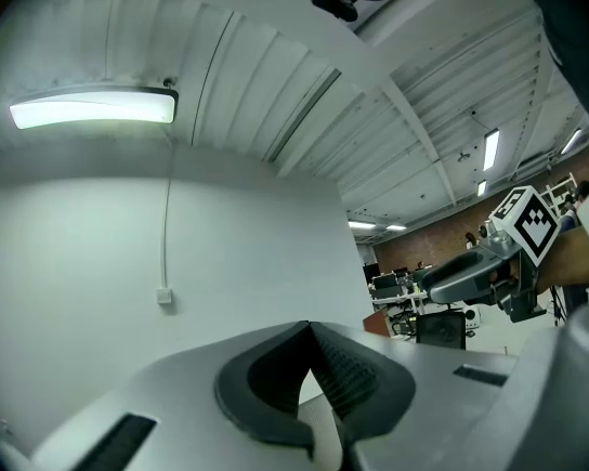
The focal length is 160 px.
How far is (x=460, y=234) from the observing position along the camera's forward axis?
160.58 inches

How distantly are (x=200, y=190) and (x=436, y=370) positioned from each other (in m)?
1.464

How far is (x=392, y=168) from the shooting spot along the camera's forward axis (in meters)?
2.231

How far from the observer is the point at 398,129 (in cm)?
149.4

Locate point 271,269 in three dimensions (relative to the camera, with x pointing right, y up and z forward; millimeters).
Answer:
(-189, -268, 1292)

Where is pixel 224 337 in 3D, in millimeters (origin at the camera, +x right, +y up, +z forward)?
(-462, -649, 916)

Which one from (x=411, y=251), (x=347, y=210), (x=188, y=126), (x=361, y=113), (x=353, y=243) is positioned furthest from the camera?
(x=411, y=251)

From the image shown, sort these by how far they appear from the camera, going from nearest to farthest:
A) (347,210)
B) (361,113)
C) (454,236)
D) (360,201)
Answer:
1. (361,113)
2. (360,201)
3. (347,210)
4. (454,236)

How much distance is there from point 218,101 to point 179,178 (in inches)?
26.09

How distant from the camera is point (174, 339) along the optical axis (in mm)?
757

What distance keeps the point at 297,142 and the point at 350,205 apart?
2.108 m

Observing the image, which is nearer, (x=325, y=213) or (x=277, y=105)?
(x=277, y=105)

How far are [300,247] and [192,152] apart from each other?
131.6cm

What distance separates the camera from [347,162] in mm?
2016

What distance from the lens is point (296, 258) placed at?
4.817 ft

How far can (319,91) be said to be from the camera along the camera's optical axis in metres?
1.094

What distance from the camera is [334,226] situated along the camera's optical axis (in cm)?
194.9

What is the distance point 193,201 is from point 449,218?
7066 mm

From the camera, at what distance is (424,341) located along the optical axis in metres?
1.094

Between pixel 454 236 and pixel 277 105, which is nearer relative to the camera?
pixel 277 105

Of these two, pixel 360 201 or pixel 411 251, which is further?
pixel 411 251

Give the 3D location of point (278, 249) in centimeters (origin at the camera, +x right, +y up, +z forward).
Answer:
(-13.6, -12.0, 139.8)

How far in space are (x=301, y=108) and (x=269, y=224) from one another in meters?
1.070
